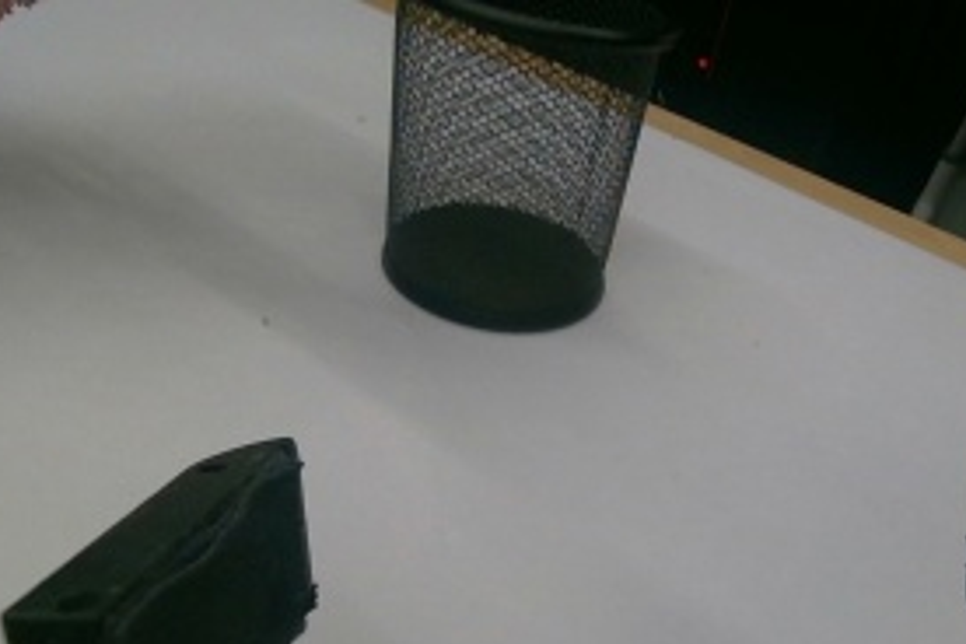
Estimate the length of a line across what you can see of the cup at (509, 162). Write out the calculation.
Real span ≈ 7.6 cm
Endpoints: (391, 156), (629, 169)
Span in the image = √((629 − 391)² + (169 − 156)²) = 238 px
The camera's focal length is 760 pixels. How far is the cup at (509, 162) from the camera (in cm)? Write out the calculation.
Depth = focal length × real span / span in the image = 760 × 7.6 / 238 = 24.3 cm
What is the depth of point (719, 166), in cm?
42.1
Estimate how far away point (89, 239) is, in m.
0.252
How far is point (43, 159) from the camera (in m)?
0.285
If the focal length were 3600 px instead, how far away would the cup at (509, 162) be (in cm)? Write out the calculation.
Depth = focal length × real span / span in the image = 3600 × 7.6 / 238 = 115.0 cm
